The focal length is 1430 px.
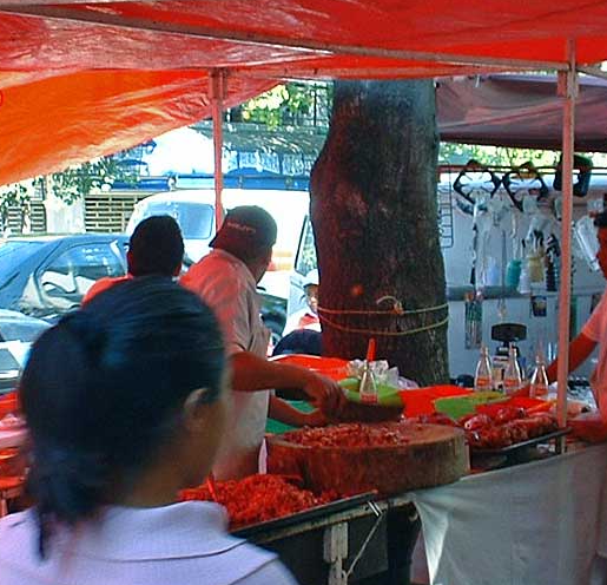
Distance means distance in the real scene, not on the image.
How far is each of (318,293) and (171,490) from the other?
7.30 meters

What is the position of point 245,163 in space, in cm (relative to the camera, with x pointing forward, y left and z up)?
(2634, 106, 237)

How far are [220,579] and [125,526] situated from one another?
0.48 ft

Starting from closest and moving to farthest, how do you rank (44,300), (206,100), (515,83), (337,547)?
(337,547) → (206,100) → (515,83) → (44,300)

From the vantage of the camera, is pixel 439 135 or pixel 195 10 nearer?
pixel 195 10

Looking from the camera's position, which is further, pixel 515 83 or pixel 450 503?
pixel 515 83

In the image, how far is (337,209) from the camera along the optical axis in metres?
8.77

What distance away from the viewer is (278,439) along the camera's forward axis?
5428 millimetres

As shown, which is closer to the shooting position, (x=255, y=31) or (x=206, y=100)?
(x=255, y=31)

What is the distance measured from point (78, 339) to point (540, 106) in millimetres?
9142

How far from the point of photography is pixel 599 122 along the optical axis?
37.7ft

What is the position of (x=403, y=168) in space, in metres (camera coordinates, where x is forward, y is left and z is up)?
(8.71, -0.60, 0.75)

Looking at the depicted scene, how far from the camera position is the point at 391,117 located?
8.67 metres

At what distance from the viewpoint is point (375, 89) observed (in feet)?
28.4

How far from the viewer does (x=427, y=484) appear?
5.51 metres

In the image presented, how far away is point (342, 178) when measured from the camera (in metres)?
8.76

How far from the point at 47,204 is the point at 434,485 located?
20.0 metres

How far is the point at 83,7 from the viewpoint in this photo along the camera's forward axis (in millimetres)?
4972

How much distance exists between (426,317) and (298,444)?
11.3ft

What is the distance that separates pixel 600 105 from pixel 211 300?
6169mm

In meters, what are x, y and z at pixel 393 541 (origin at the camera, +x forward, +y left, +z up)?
(5.99, -0.37, -1.04)

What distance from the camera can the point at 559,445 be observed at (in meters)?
6.54

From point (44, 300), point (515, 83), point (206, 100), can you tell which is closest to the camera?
point (206, 100)
